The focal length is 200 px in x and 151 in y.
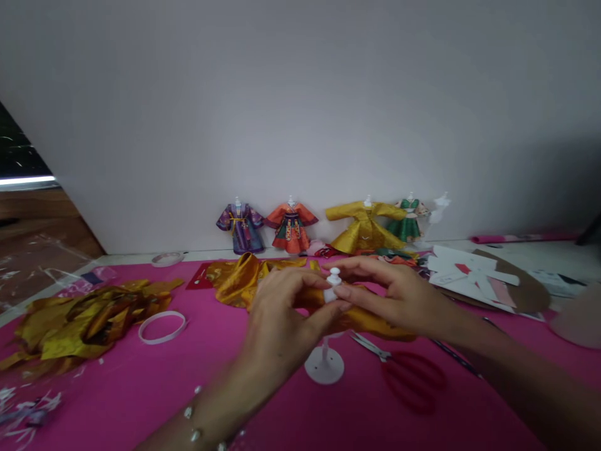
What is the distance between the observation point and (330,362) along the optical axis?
1.029 ft

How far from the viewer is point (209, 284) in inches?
20.01

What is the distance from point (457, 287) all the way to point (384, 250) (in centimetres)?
19.7

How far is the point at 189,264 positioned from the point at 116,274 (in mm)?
190

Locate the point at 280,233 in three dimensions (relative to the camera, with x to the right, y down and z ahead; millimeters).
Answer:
(-71, 40, 682)

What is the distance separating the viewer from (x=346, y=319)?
20.0 centimetres

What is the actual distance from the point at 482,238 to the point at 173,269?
110.7 cm

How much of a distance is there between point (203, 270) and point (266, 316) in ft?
1.66

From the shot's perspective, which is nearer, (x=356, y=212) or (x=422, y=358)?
(x=422, y=358)

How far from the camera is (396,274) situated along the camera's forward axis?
7.11 inches

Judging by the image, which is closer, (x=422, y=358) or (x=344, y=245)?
(x=422, y=358)

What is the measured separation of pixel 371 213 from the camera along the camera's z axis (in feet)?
2.01

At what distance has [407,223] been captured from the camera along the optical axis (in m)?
0.67

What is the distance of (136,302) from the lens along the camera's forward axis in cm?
41.0

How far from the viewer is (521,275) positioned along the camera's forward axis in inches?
21.62

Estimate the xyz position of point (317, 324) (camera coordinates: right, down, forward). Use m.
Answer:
(0.015, 0.115, 0.170)

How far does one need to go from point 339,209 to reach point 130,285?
65.6 centimetres

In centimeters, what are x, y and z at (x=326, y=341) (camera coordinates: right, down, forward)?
(3.6, 21.8, 27.3)

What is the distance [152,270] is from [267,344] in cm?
60.1

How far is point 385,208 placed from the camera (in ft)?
2.08
